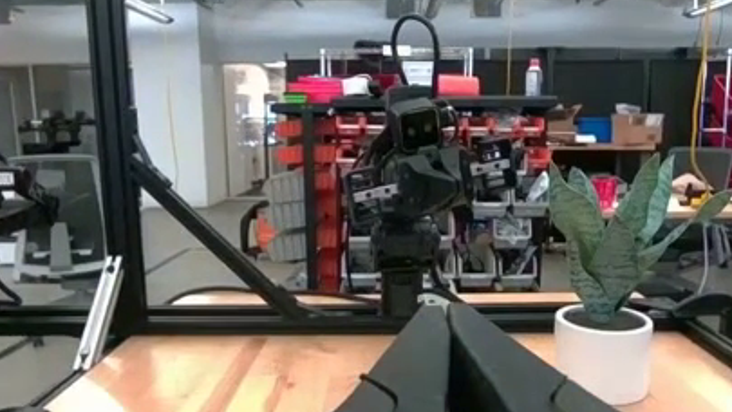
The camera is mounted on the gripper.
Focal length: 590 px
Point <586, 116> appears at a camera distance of 366.2 cm.
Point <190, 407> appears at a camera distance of 55.5 cm.
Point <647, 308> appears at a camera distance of 75.2 cm.
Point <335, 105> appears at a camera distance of 238.9 cm.
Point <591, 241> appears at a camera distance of 54.9 cm.
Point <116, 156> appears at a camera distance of 71.9 cm.
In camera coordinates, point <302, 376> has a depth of 62.2 cm.
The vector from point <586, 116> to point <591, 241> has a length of 338.0 cm.
